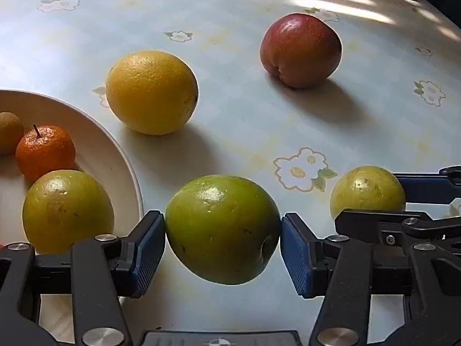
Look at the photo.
1. Of the plate at (111, 160) and the green fruit at (223, 229), which one is farther from the camera? Return JSON.
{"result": "plate"}
2. Give the depth of the red apple at (301, 50) relative to the camera. (in cm) Return JSON.
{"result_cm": 30.9}
3. Looking at the picture, what's the actual width of the yellow orange at (152, 92)? (in cm) Return JSON.
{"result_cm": 6.0}
4. How far apart, point to point, are the plate at (111, 160) and the green fruit at (223, 229)? (in cm) Return JSON.
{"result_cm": 10.8}
5. To pick up the red apple at (301, 50), how wide is it across? (in cm) Return JSON.
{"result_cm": 6.5}
6. Which one is closer to the lens, the yellow orange at (152, 92) or the table at (388, 64), in this image? Return JSON.
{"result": "yellow orange"}
